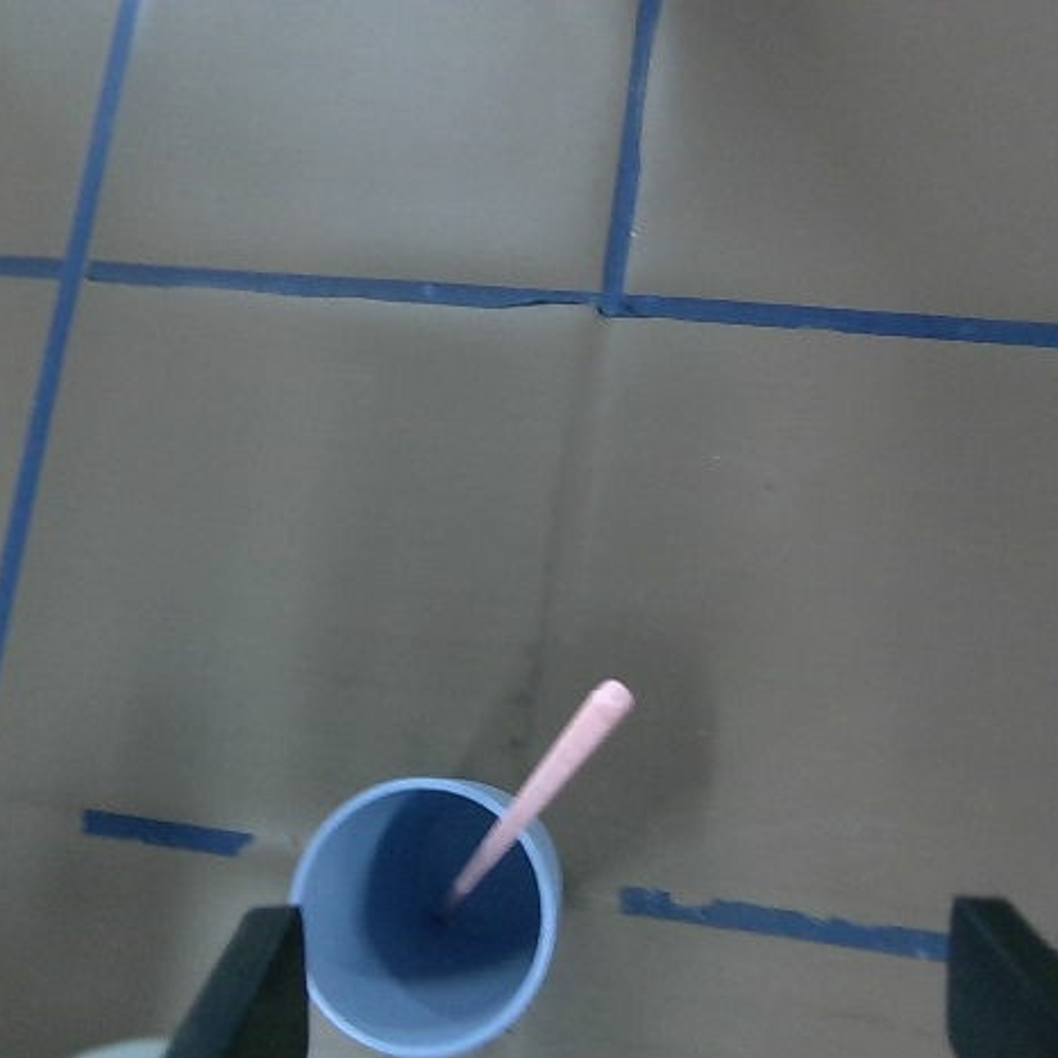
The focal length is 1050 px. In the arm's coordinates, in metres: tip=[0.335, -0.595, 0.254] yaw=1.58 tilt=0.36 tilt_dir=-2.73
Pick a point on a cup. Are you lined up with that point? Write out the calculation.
Cup: at (425, 986)
Going straight down, the gripper lands at: (675, 851)
Gap right in the image ≈ -0.083 m
Gap up in the image ≈ -0.041 m
Image right, in the arm's axes = (cos(yaw), sin(yaw)) = (cos(1.58), sin(1.58)) = (-0.009, 1.000)
Image up, in the arm's axes = (-sin(yaw), cos(yaw)) = (-1.000, -0.009)
Move = gap right × image right + gap up × image up = -0.083 × (-0.009, 1.000) + (-0.041) × (-1.000, -0.009) = (0.042, -0.083) m
New position = tip + move = (0.335, -0.595) + (0.042, -0.083) = (0.377, -0.678) m
Length of the move = √(0.042² + (-0.083)²) = 0.093 m
Lined up (within 0.02 m)? 0.093 ≥ 0.02, so no
